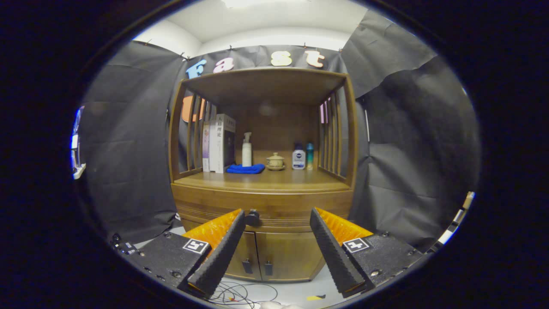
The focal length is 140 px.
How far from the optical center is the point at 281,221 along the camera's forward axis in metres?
0.337

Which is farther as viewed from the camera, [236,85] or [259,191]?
[236,85]

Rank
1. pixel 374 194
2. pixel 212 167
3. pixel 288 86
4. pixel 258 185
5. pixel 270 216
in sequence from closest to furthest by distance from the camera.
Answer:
pixel 270 216 < pixel 258 185 < pixel 288 86 < pixel 212 167 < pixel 374 194

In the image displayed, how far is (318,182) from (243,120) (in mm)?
503

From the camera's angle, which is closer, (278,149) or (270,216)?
(270,216)

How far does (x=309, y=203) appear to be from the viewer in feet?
1.095

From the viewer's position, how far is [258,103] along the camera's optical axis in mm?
636

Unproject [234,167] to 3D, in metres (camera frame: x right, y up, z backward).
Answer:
(-0.179, -0.050, -0.549)

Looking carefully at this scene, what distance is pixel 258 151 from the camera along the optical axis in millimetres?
681

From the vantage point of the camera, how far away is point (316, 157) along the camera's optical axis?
0.677m

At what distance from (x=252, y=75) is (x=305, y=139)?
43.1cm

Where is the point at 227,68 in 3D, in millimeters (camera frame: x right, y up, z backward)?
(-486, 974, -993)

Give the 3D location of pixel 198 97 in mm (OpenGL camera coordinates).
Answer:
(-343, 292, -464)

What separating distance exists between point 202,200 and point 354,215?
1.070 meters

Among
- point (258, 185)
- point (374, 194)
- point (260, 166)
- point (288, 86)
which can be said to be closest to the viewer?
point (258, 185)

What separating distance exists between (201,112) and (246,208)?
19.78 inches

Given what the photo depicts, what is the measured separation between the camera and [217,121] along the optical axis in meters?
0.513

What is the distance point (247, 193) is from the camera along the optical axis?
1.100 ft

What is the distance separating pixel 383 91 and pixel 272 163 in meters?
0.925

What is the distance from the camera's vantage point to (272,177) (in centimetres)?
49.4

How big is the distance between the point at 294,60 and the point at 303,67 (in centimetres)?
13.5

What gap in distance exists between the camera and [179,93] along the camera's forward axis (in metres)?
0.330

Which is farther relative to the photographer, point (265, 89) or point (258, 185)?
point (265, 89)
